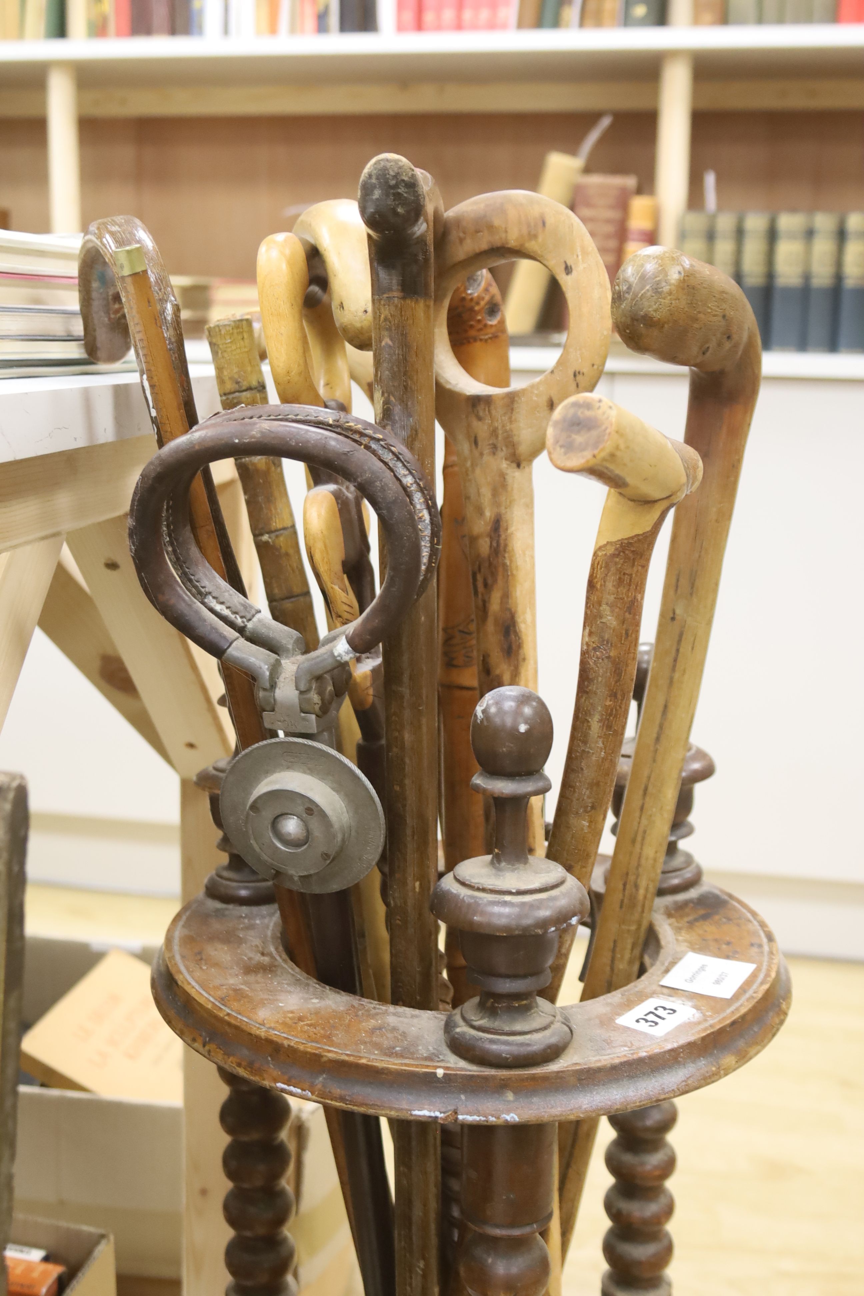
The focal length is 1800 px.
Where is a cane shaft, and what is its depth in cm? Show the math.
Location: (198, 490)
Edge pixels: (136, 272), (253, 743)
Size in the image = √((253 - 136)² + (743 - 272)²) = 485 px
Physical size ≈ 27.0 cm
Distance from the camera = focal length × physical size / size in the image = 1800 × 27.0 / 485 = 100.2 cm
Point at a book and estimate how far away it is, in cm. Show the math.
Location: (823, 281)
Edge pixels: (819, 350), (827, 211)
Size in the image = √((827 - 819)² + (350 - 211)²) = 139 px
Physical size ≈ 18.1 cm
Distance from the camera = focal length × physical size / size in the image = 1800 × 18.1 / 139 = 234.4 cm
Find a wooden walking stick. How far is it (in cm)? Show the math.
Location: (693, 566)
Edge pixels: (569, 1235), (709, 271)
Size in the image = √((709 - 569)² + (1235 - 271)²) = 974 px
Physical size ≈ 56.8 cm
Distance from the camera = focal length × physical size / size in the image = 1800 × 56.8 / 974 = 105.0 cm
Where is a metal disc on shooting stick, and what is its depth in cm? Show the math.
Location: (302, 814)
Edge pixels: (231, 763), (373, 866)
Size in the image = √((373 - 231)² + (866 - 763)²) = 175 px
Physical size ≈ 9.0 cm
Distance from the camera = focal length × physical size / size in the image = 1800 × 9.0 / 175 = 92.6 cm
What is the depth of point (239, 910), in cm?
110.7
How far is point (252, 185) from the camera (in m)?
2.860
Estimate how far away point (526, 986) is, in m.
0.910
